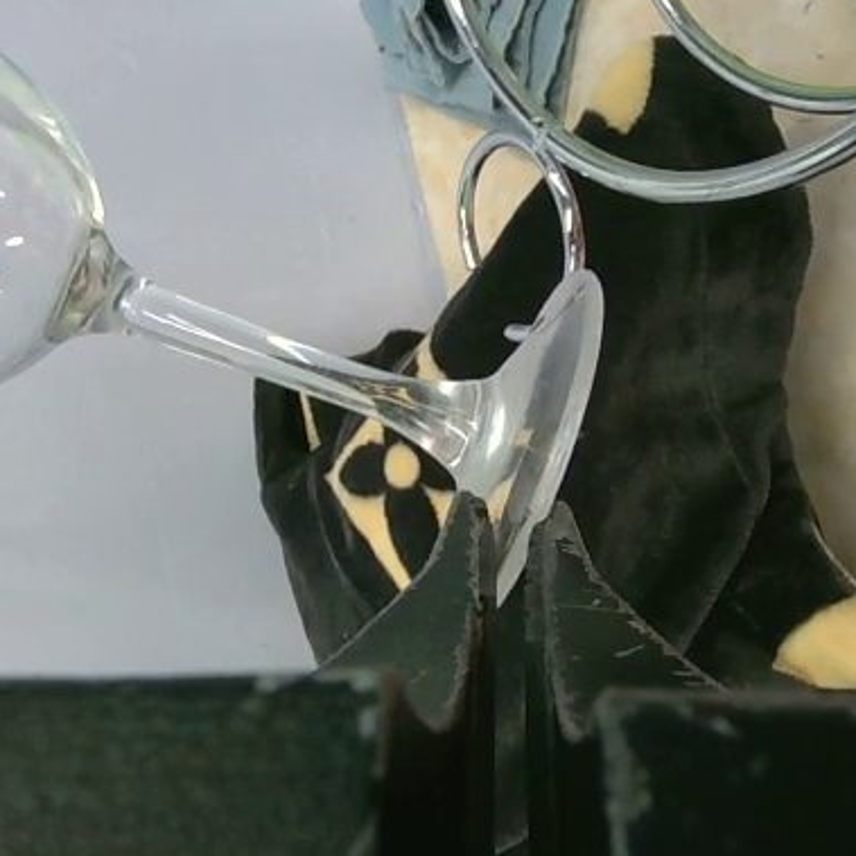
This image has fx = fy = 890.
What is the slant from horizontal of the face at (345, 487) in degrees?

18

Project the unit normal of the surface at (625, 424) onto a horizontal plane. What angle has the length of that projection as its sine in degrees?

86

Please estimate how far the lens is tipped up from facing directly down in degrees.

62

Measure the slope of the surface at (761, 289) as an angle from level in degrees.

73

